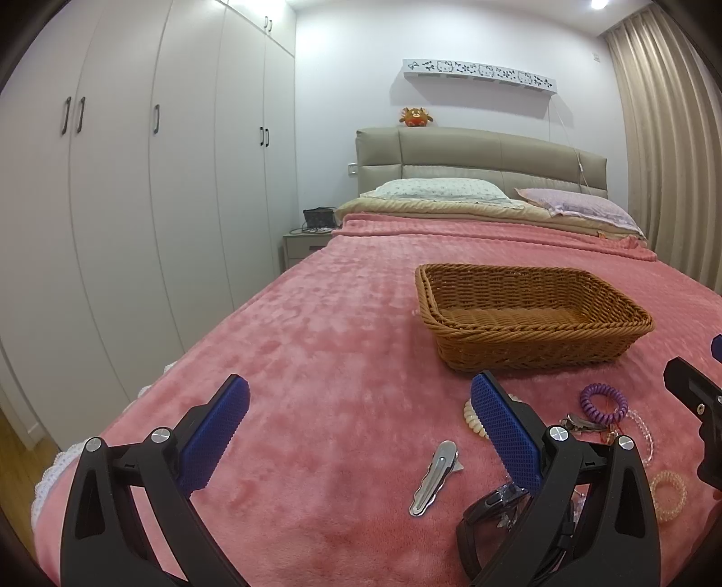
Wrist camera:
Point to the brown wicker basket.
[533, 316]
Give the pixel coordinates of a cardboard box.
I can't find the cardboard box in this picture.
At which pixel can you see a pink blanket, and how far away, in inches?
[315, 361], 11 in
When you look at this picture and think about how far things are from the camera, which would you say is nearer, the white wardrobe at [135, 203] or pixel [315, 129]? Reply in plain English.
Out of the white wardrobe at [135, 203] and pixel [315, 129], closest to the camera is the white wardrobe at [135, 203].
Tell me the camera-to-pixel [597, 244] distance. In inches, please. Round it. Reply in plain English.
The camera sees pixel [597, 244] at a depth of 37 in.
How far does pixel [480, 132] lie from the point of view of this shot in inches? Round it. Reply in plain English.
The distance between the lens and pixel [480, 132] is 58 in.
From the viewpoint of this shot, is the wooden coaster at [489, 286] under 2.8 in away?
I can't tell, because I don't see any wooden coaster.
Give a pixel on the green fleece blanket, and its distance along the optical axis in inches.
I can't see the green fleece blanket here.
